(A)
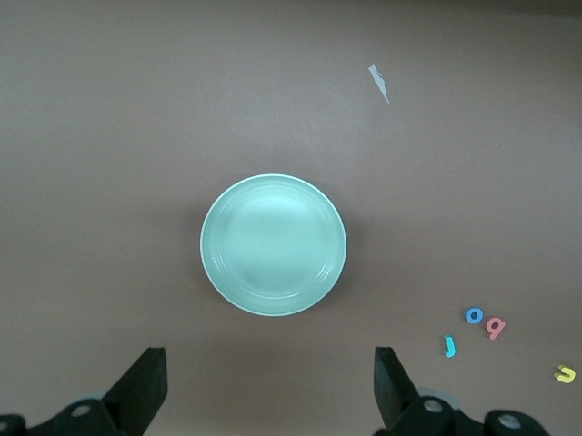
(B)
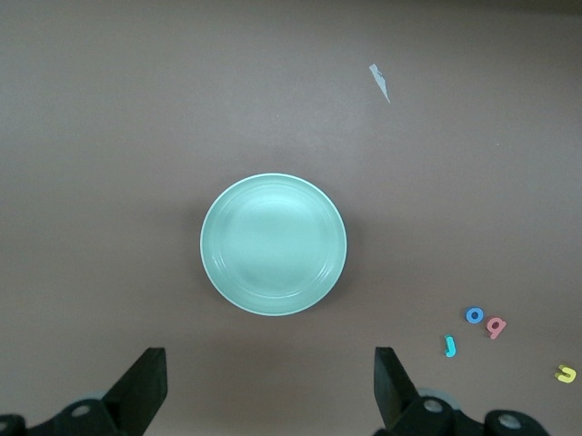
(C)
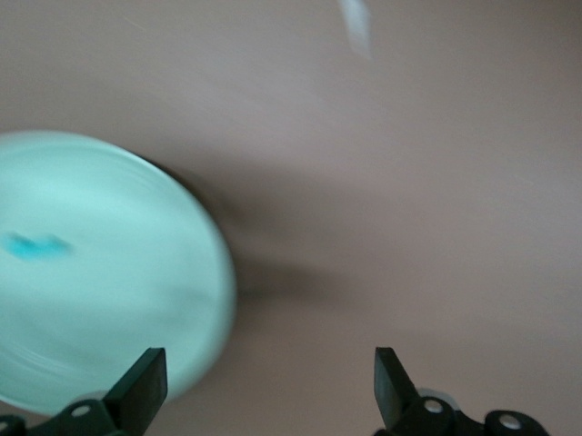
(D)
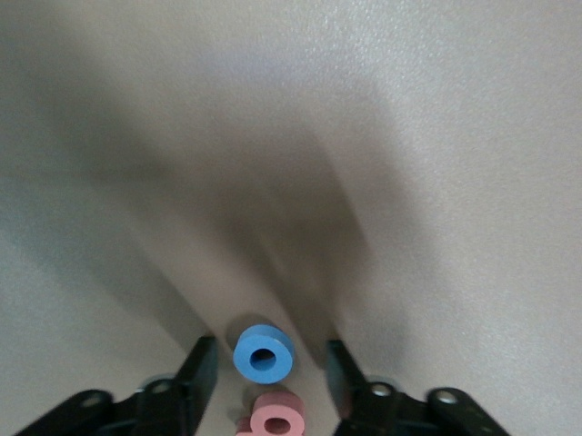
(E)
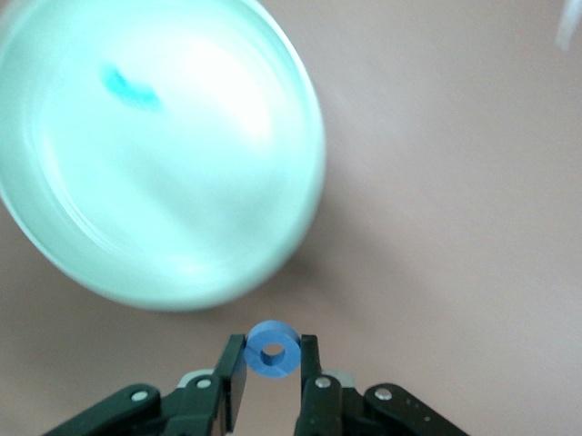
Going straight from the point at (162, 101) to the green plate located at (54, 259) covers 4.7 inches.
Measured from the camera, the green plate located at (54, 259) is 8.7 inches away.
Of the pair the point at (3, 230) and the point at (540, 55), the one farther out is the point at (3, 230).
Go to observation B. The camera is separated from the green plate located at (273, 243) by 19.6 inches.
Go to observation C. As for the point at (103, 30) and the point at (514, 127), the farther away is the point at (514, 127).
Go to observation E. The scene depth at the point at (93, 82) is 8.5 inches.
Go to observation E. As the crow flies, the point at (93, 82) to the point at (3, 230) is 5.0 inches.
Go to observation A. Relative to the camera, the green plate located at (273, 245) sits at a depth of 19.7 inches.
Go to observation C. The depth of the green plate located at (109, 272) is 9.9 inches.
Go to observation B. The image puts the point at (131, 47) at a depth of 18.1 inches.
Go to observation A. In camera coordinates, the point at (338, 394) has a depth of 21.3 inches.
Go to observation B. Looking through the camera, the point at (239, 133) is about 18.9 inches away.
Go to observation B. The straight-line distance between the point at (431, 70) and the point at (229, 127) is 11.1 inches.
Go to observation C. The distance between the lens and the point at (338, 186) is 10.3 inches.
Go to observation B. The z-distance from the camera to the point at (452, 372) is 21.1 inches.
